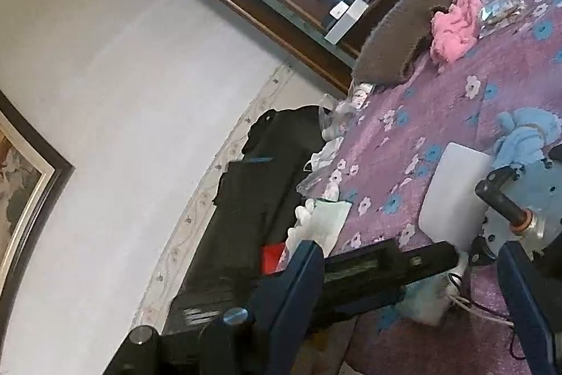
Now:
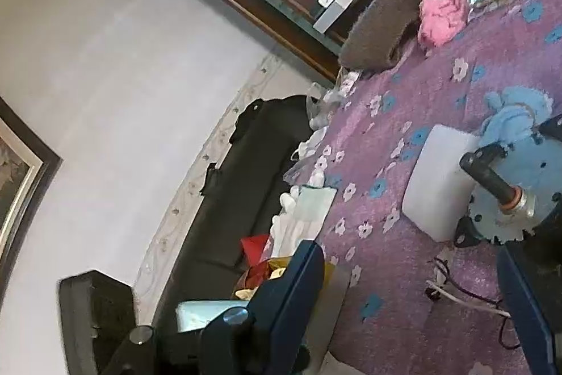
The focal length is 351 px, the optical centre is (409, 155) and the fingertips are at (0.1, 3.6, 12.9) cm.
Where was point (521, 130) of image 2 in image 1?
[532, 151]
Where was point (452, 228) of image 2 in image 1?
[466, 245]
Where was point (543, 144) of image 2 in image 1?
[552, 169]
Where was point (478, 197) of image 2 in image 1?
[492, 218]
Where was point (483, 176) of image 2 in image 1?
[497, 201]
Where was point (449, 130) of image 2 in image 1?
[462, 148]
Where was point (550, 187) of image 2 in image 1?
[559, 210]
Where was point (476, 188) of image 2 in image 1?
[489, 210]
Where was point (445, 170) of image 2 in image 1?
[459, 188]
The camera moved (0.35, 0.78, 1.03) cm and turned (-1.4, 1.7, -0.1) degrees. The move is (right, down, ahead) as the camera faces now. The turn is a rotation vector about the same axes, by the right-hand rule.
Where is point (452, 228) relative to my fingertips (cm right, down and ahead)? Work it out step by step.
Same point in image 1: (466, 245)
Lens distortion: small
With the camera's turn undone = (466, 245) rotated by (1.4, -1.7, 0.1) degrees = (455, 236)
Disparity in y = 236 - 228 = 8 px, too small to triangulate
Depth by eye ≈ 23.7 cm
Right of the camera = (x - centre x) × depth / focal length = (452 - 409) × 23.7 / 351 = 2.9 cm
Down from the camera = (y - centre y) × depth / focal length = (228 - 155) × 23.7 / 351 = 4.9 cm
Offset = (right, down, depth) - fingertips = (2.9, 4.9, 23.7) - (0.1, 3.6, 12.9) = (2.8, 1.3, 10.8) cm
Between the fingers? no
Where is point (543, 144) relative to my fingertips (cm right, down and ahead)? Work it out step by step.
Same point in image 1: (552, 169)
Lens distortion: small
With the camera's turn undone = (552, 169) rotated by (1.4, -1.7, 0.1) degrees = (540, 161)
Disparity in y = 161 - 144 = 17 px
Pixels from centre = 161 - 155 = 6 px
Depth = (focal length × move down - pixels from centre × move ahead) / disparity = (351 × 0.78 - 6 × 1.03) / 17 = (273.78 - 6.18) / 17 = 267.6 / 17 = 15.7 cm
Right of the camera ≈ 6.3 cm
Down from the camera ≈ -0.5 cm
Offset = (right, down, depth) - fingertips = (6.3, -0.5, 15.7) - (0.1, 3.6, 12.9) = (6.2, -4.1, 2.8) cm
Between the fingers? no
